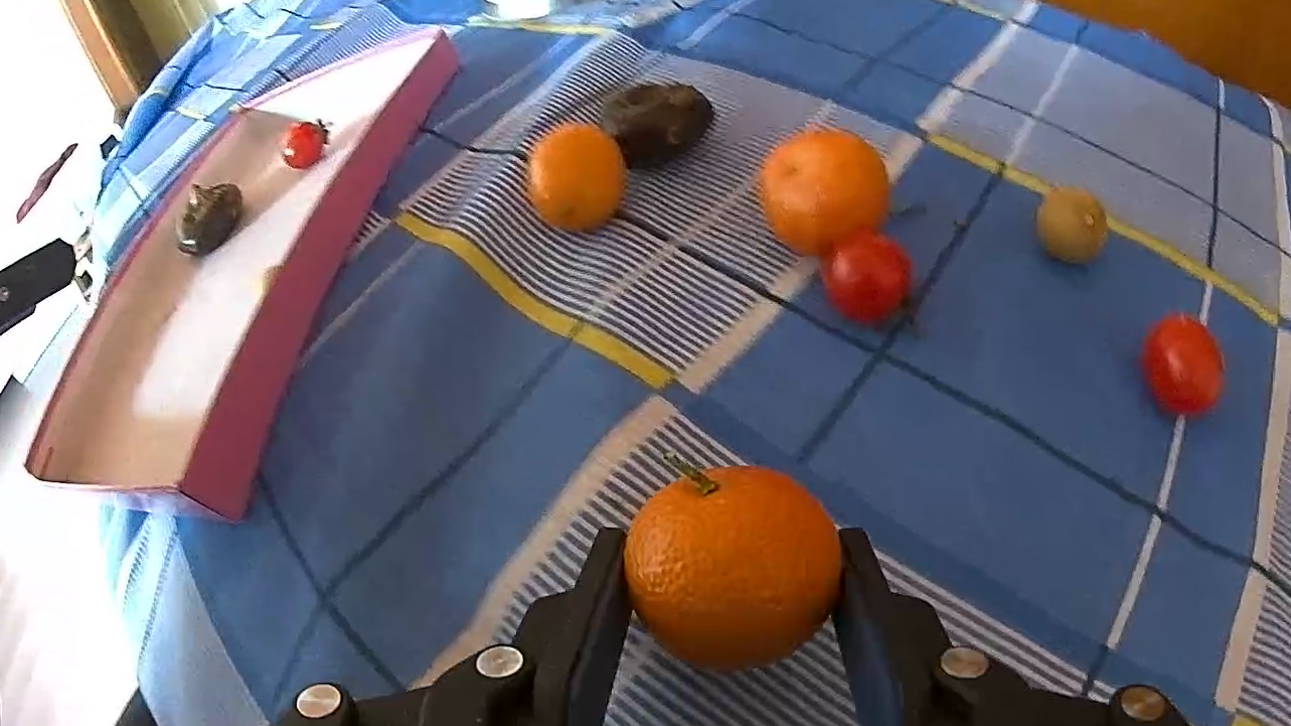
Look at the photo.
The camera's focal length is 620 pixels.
**Suppose the frame gets spun around a half turn. Would the dark fruit near (x=655, y=123) then be to the left or right of the red cherry tomato near (x=862, y=269)?**
right

**To make space for a caption beside the dark fruit near (x=655, y=123), away from the red cherry tomato near (x=862, y=269), should the image be padded on the right or left edge?**
left

